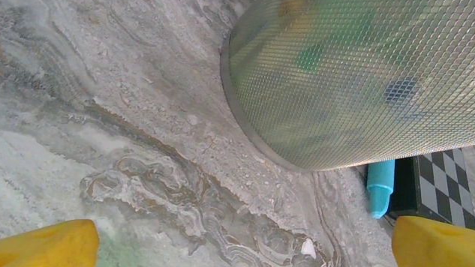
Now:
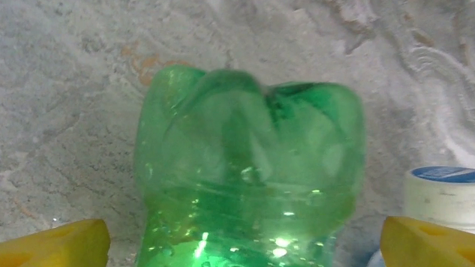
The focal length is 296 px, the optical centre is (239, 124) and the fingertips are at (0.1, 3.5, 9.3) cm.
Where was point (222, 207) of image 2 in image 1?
out of view
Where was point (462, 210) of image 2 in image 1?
out of view
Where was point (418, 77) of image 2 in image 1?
[232, 263]
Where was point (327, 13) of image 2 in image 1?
[178, 232]
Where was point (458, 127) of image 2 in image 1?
out of view
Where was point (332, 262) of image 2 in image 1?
out of view
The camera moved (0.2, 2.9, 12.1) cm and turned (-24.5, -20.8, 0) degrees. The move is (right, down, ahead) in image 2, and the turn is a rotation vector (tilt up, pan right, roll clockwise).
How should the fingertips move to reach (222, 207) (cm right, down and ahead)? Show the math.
In image 1: out of view, so can't triangulate
Depth by eye ~ 6.5 cm
Right of the camera = (x - centre x) * depth / focal length = (222 - 239) * 6.5 / 296 = -0.4 cm
Down from the camera = (y - centre y) * depth / focal length = (207 - 124) * 6.5 / 296 = 1.8 cm
From the fingertips = (right, down, depth) - fingertips = (-0.4, 1.8, 6.5) - (0.1, 3.5, 9.3) = (-0.5, -1.7, -2.8) cm
Would closing now pinch that exact spot? no
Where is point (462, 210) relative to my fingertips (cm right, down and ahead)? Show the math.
In image 1: out of view, so can't triangulate
Depth by eye ~ 9.8 cm
Right of the camera = (x - centre x) * depth / focal length = (462 - 239) * 9.8 / 296 = 7.4 cm
Down from the camera = (y - centre y) * depth / focal length = (210 - 124) * 9.8 / 296 = 2.8 cm
From the fingertips = (right, down, depth) - fingertips = (7.4, 2.8, 9.8) - (0.1, 3.5, 9.3) = (7.3, -0.7, 0.5) cm
Would closing now pinch that exact spot? no
